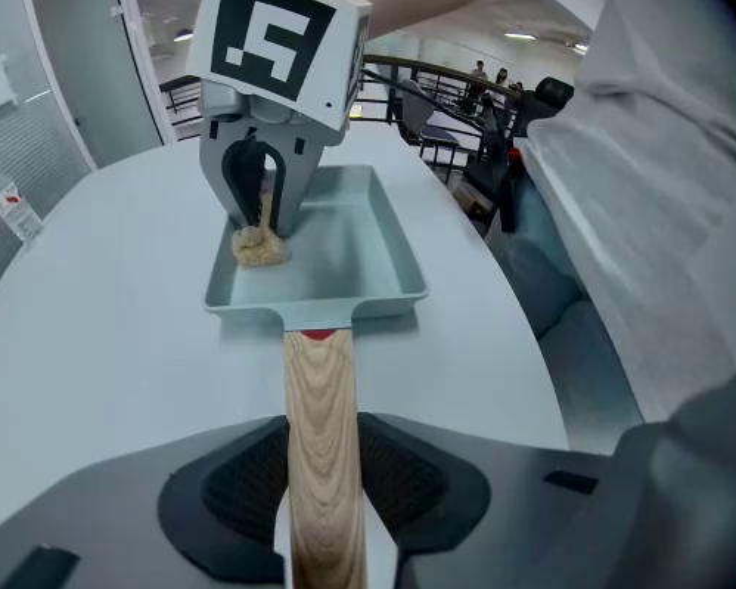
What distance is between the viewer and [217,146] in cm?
12.2

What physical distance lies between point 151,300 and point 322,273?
16.3 cm

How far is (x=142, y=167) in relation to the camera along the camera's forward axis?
27.3cm

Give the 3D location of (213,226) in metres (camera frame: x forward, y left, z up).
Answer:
(0.203, 0.168, 0.079)

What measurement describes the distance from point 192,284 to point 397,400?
0.196m

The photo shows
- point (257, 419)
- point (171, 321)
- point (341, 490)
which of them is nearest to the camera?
point (341, 490)

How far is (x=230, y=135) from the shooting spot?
0.384 feet

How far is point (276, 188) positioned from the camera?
0.160m

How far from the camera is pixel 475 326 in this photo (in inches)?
7.42

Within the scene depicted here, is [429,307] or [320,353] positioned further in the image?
[429,307]

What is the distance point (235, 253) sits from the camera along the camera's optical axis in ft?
0.579

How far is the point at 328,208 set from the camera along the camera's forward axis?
0.248 m

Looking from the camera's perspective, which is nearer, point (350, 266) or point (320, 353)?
point (320, 353)

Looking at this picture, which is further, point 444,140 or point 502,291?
point 444,140

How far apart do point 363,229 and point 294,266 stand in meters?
0.087

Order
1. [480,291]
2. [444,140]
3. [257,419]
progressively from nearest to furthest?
[257,419]
[480,291]
[444,140]

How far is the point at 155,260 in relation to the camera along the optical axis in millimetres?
166

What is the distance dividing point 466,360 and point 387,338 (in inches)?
2.56

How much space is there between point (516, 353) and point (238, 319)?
0.228 m

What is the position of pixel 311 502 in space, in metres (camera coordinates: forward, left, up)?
(0.076, 0.021, -0.097)

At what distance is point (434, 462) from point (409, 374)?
95mm

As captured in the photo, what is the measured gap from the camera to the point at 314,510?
7.5 cm

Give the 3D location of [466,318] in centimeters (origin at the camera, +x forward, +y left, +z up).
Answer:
(19.2, -8.7, -2.0)
